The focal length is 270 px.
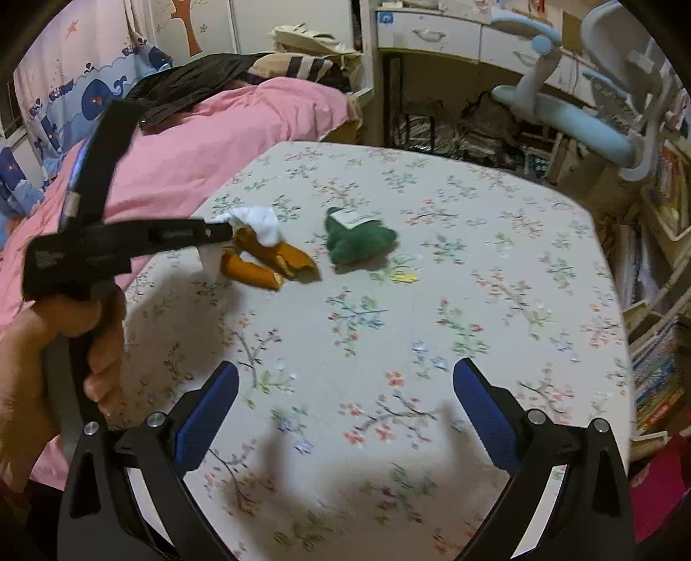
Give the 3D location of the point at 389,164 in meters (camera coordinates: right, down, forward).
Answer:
(0.060, -0.171, 0.331)

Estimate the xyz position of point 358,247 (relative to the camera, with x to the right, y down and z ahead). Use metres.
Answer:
(0.010, -0.034, 0.213)

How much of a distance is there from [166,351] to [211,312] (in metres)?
0.052

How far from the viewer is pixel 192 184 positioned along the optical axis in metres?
0.310

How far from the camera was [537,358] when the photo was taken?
15.9 cm

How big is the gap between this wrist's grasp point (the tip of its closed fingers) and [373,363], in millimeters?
48

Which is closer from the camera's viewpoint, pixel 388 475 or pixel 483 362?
pixel 388 475

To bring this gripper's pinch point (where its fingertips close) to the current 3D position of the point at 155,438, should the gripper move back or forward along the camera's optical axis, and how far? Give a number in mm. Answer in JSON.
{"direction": "back", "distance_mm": 76}

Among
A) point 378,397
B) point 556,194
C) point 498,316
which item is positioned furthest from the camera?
point 556,194

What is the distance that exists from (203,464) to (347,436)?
0.098 meters

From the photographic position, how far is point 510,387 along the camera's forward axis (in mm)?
150

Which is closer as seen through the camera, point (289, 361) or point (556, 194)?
point (289, 361)

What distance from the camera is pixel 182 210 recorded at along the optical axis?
288 mm

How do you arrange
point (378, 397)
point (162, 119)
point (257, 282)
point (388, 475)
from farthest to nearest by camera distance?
point (162, 119), point (257, 282), point (378, 397), point (388, 475)

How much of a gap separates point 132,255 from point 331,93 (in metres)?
0.650

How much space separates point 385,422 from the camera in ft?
0.480

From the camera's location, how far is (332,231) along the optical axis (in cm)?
22.7

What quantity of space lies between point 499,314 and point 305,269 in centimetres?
16.6

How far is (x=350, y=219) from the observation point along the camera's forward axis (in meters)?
0.225

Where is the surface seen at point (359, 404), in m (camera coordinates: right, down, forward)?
(0.009, 0.071, 0.155)

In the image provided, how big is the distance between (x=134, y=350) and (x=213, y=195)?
0.225 metres

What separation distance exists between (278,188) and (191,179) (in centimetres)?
14.4

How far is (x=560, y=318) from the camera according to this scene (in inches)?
6.92

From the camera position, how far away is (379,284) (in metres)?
0.212

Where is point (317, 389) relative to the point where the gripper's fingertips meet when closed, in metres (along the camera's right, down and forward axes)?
(-0.019, 0.027, 0.034)

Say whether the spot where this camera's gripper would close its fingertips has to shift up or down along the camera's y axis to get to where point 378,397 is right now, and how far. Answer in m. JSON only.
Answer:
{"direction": "down", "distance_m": 0.031}
